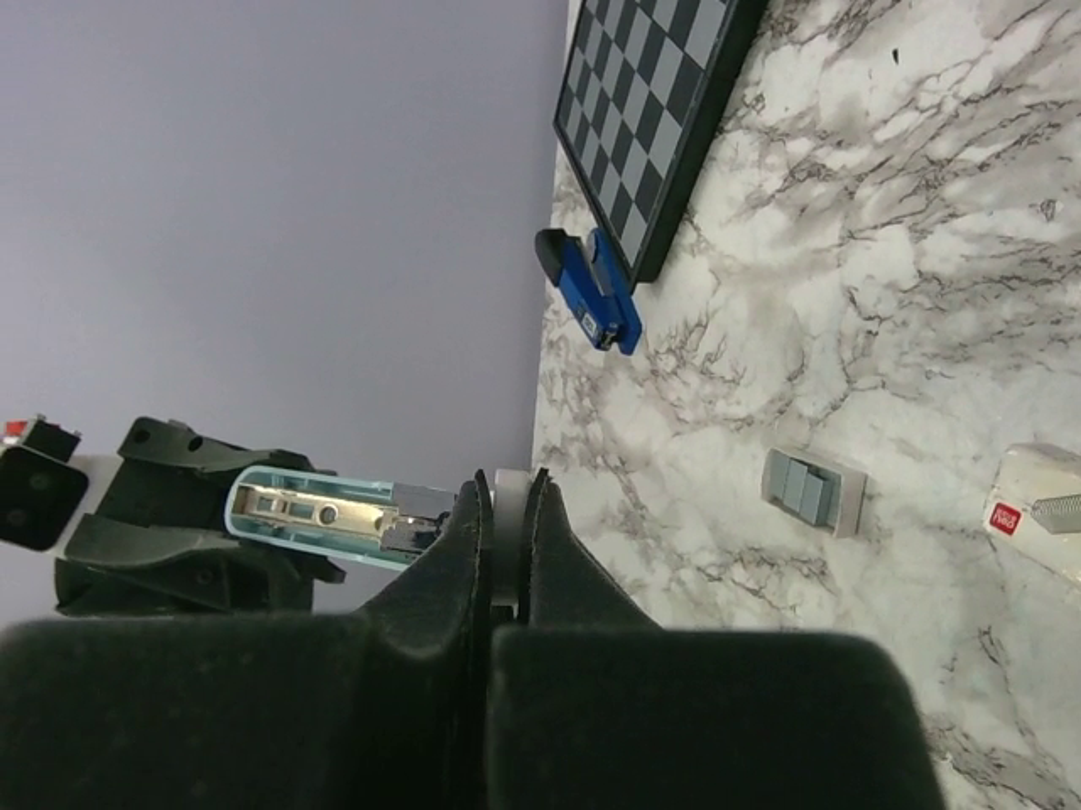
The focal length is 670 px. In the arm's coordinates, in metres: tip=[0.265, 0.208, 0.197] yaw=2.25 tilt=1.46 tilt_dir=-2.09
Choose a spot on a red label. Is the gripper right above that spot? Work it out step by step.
Red label: at (1004, 518)
Going straight down, the gripper lands at: (1069, 518)
Gap right in the picture ≈ -0.020 m
Gap up in the picture ≈ 0.004 m
Picture right, in the arm's axes = (cos(yaw), sin(yaw)) = (cos(2.25), sin(2.25)) = (-0.628, 0.778)
Picture up, in the arm's axes = (-sin(yaw), cos(yaw)) = (-0.778, -0.628)
Move = gap right × picture right + gap up × picture up = -0.020 × (-0.628, 0.778) + 0.004 × (-0.778, -0.628) = (0.009, -0.018) m
New position = tip + move = (0.265, 0.208) + (0.009, -0.018) = (0.274, 0.190) m
Length of the move = √(0.009² + (-0.018)²) = 0.02012 m
Lined up (within 0.02 m)? 0.02012 ≥ 0.02, so no
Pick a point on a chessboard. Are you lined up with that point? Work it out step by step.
Chessboard: at (654, 66)
Going straight down, the gripper lands at: (1069, 518)
Gap right in the picture ≈ -0.193 m
Gap up in the picture ≈ 0.351 m
Picture right, in the arm's axes = (cos(yaw), sin(yaw)) = (cos(2.25), sin(2.25)) = (-0.628, 0.778)
Picture up, in the arm's axes = (-sin(yaw), cos(yaw)) = (-0.778, -0.628)
Move = gap right × picture right + gap up × picture up = -0.193 × (-0.628, 0.778) + 0.351 × (-0.778, -0.628) = (-0.152, -0.371) m
New position = tip + move = (0.265, 0.208) + (-0.152, -0.371) = (0.113, -0.163) m
Length of the move = √((-0.152)² + (-0.371)²) = 0.401 m
Lined up (within 0.02 m)? 0.401 ≥ 0.02, so no
